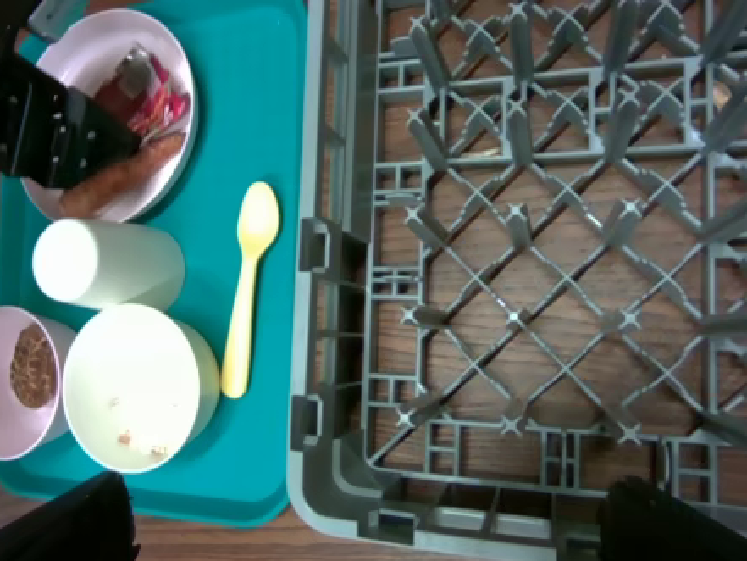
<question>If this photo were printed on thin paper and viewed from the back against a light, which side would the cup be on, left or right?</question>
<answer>right</answer>
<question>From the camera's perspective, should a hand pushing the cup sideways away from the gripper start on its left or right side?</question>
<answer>right</answer>
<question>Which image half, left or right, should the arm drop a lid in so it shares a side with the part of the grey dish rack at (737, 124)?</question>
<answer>right</answer>
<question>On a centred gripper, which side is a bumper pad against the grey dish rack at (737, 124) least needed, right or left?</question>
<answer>left</answer>
